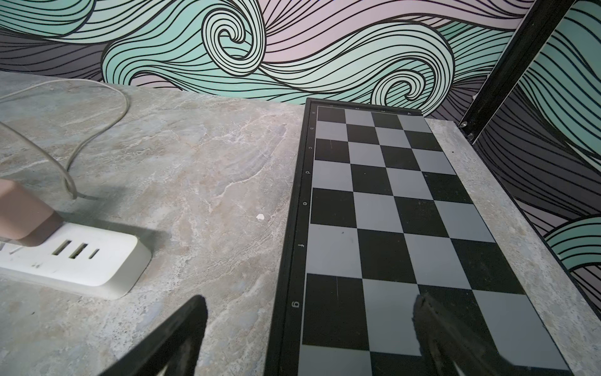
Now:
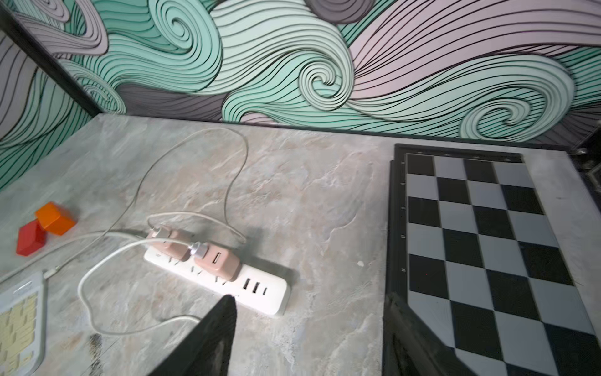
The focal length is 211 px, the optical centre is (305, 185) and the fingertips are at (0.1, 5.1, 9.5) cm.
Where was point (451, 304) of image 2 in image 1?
[359, 232]
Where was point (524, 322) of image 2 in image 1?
[433, 240]
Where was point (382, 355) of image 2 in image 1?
[272, 320]
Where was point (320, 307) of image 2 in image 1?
[194, 273]
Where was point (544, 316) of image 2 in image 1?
[450, 233]
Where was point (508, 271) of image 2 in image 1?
[415, 196]
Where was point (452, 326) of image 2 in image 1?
[359, 255]
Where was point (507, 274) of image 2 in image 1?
[414, 199]
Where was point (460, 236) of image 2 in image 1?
[369, 169]
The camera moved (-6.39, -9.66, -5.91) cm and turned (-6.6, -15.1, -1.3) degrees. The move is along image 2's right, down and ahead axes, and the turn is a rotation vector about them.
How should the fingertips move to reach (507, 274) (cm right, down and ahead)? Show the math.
Same point in image 1: (414, 199)
Lens distortion: small
With the camera's turn undone = (414, 199) rotated by (6.6, 15.1, 1.3) degrees = (497, 179)
Disparity in y = 179 − 274 = -95 px
Pixels from centre = 179 − 185 = -6 px
Depth = (focal length × move down − pixels from centre × move ahead) / disparity = (211 × (-9.66) − (-6) × (-5.91)) / (-95) = (-2038.26 − 35.46) / (-95) = -2073.72 / (-95) = 21.8 cm
Right of the camera ≈ 20.8 cm
Down from the camera ≈ 8.7 cm
Offset = (right, down, depth) − fingertips = (20.8, 8.7, 21.8) − (0.1, 5.1, 9.5) = (20.7, 3.6, 12.3) cm
Is that point where the fingertips would close? no
